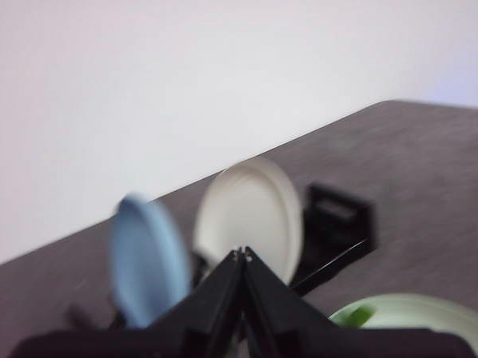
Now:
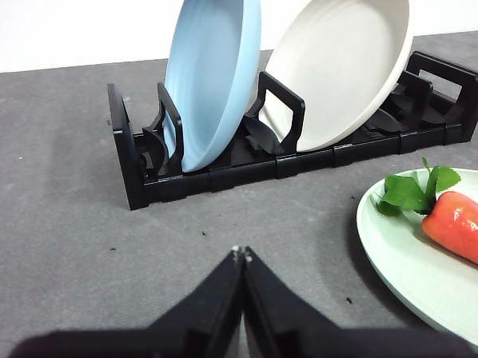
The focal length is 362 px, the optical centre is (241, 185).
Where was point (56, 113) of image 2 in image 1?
[17, 327]
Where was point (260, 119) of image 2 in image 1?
hidden
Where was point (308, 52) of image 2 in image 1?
[227, 219]
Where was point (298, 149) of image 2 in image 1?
hidden
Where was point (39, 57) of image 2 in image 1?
out of view
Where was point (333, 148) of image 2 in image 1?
hidden
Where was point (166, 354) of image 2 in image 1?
on the gripper
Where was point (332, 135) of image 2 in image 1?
hidden
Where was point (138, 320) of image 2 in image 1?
out of view
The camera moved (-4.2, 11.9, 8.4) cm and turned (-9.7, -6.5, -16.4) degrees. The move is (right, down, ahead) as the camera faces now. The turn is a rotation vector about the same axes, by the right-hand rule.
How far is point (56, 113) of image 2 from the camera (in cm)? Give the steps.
In image 1: (17, 327)
Lens distortion: small
Corrected for the turn = (17, 327) rotated by (9.7, 6.5, 16.4) degrees = (57, 199)
Disparity in y = 199 − 113 = 86 px
Pixels from centre = 199 − 185 = 14 px
Depth = (focal length × move down − pixels from centre × move ahead) ÷ disparity = (362 × 11.9 − 14 × 8.4) ÷ 86 = (4307.8 − 117.6) ÷ 86 = 4190.2 ÷ 86 = 48.7 cm
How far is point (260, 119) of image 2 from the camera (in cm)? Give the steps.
In image 1: hidden, so can't triangulate
Depth ≈ 43.7 cm
